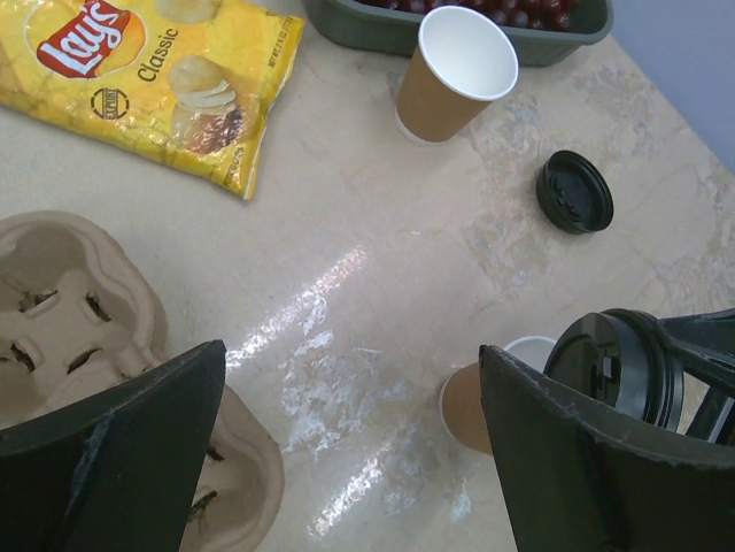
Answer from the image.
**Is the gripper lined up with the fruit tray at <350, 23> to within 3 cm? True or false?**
true

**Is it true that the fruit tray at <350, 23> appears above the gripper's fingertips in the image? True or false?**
True.

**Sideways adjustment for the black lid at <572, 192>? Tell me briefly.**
Best guess: 21.7 cm right.

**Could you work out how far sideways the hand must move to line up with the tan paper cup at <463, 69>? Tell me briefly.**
8.2 cm right.

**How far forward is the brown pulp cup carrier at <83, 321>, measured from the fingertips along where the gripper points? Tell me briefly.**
7.8 cm from the fingertips.

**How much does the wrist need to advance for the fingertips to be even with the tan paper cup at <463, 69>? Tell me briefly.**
28.8 cm in the pointing direction.

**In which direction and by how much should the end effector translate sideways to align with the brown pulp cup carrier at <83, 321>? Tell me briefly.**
16.5 cm left, roughly.

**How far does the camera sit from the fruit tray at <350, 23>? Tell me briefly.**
It's roughly 38.8 cm from the lens.

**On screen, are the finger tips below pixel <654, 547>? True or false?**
False.

